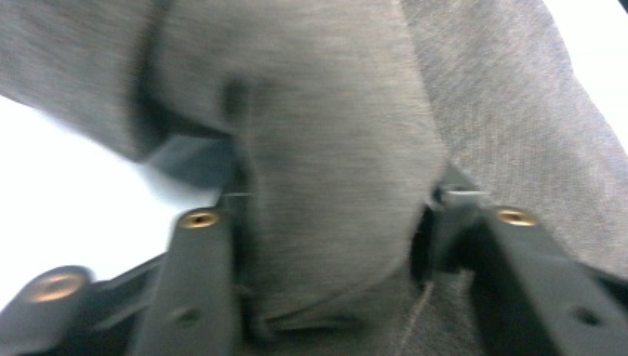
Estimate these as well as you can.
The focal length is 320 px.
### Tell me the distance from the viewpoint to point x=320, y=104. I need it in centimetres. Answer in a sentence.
I'd say 8.1 cm.

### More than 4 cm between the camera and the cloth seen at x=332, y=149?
yes

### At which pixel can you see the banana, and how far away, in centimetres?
There isn't a banana in this view.

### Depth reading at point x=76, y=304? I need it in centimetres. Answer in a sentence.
I'd say 6.0 cm.

